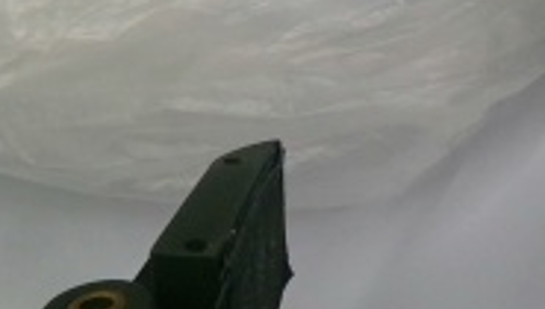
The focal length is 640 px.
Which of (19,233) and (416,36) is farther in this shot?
(19,233)

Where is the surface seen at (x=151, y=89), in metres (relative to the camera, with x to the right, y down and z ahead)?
(-0.028, -0.015, 0.159)

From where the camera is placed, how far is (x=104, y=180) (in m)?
0.173

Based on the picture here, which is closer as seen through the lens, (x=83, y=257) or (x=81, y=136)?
(x=81, y=136)

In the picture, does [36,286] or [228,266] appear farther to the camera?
[36,286]

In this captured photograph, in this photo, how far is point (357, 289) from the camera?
0.601 ft

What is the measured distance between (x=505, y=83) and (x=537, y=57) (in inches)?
0.63

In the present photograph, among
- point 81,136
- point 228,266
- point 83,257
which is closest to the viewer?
point 228,266

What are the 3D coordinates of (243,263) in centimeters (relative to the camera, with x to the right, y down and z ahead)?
(-0.3, 1.4, 8.2)

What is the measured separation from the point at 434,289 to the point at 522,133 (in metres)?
0.067

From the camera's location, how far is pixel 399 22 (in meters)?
0.165

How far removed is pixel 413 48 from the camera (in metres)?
0.167

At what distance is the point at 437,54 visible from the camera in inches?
6.65

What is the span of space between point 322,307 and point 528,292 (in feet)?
0.207

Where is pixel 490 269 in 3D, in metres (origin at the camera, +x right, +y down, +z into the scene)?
(0.067, 0.035, 0.187)

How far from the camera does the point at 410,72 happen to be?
0.167 m

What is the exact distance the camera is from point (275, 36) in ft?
0.521

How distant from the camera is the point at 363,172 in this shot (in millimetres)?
185

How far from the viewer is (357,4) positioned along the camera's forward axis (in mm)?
163

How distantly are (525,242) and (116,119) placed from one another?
12.5 cm

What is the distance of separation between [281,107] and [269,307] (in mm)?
75

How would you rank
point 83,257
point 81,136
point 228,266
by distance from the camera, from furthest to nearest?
1. point 83,257
2. point 81,136
3. point 228,266

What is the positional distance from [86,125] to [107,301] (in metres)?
0.094
